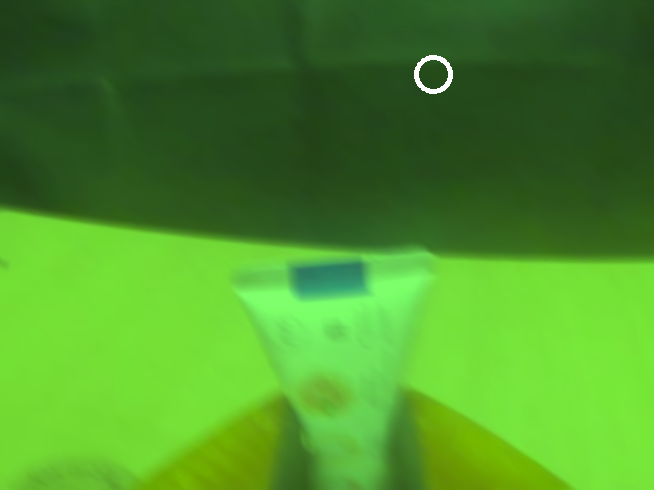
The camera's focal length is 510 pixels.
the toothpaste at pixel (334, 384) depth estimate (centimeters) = 12.3
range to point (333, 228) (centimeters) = 55.2
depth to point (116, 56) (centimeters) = 55.1
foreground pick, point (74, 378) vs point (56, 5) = point (74, 378)
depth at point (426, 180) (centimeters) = 48.6
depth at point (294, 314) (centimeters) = 12.3
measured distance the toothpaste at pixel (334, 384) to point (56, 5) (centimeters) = 70.0
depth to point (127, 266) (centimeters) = 46.4
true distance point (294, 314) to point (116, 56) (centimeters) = 57.6
